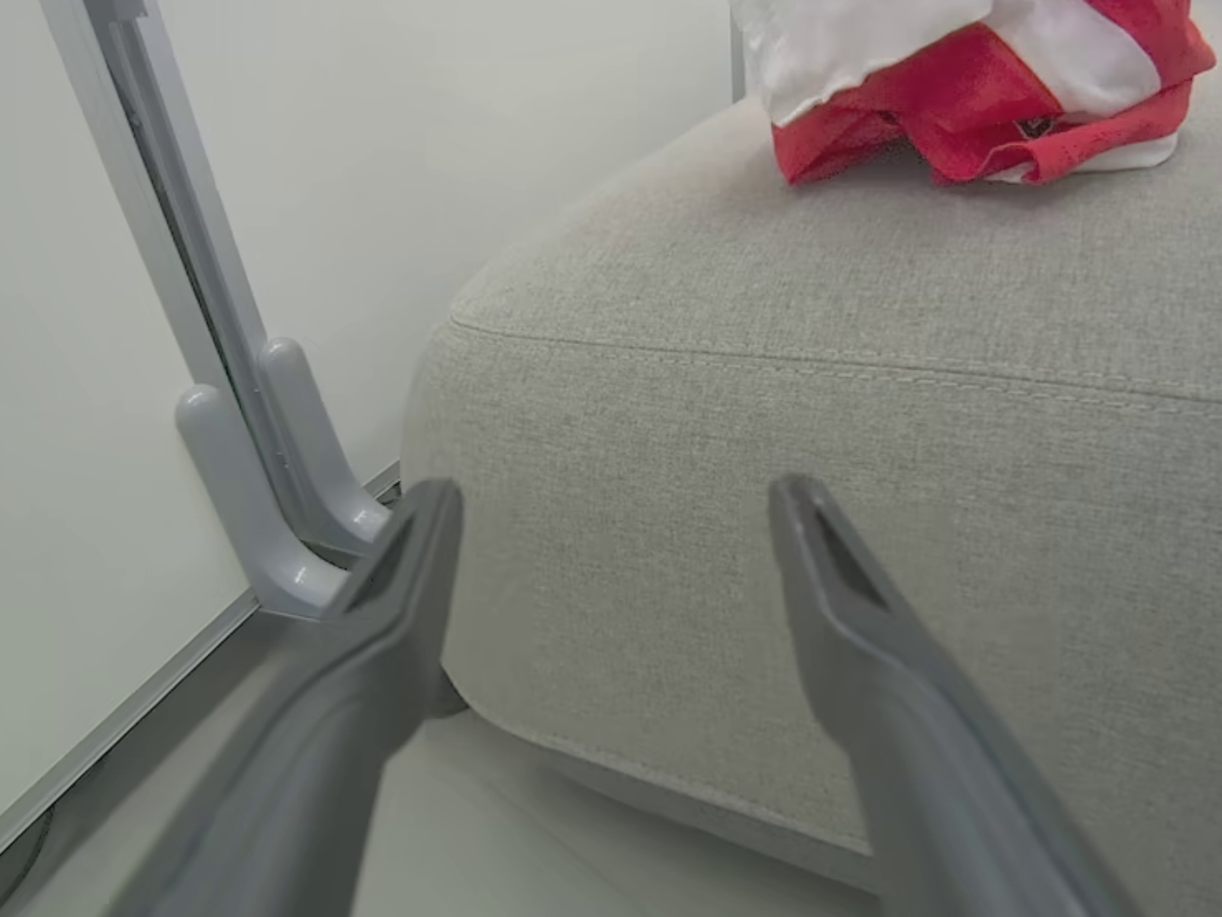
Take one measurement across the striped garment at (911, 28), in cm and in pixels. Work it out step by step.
Real span ≈ 17.4 cm
Edge pixels: (738, 28), (1198, 28)
Span in pixels = 1198 − 738 = 460 px
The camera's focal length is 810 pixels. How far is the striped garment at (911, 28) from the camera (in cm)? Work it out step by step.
Depth = focal length × real span / span in pixels = 810 × 17.4 / 460 = 30.6 cm
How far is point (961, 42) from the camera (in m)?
0.309
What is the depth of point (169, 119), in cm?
51.6
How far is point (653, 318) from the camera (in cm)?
32.1
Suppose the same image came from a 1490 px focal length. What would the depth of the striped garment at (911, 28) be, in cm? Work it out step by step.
Depth = focal length × real span / span in pixels = 1490 × 17.4 / 460 = 56.4 cm
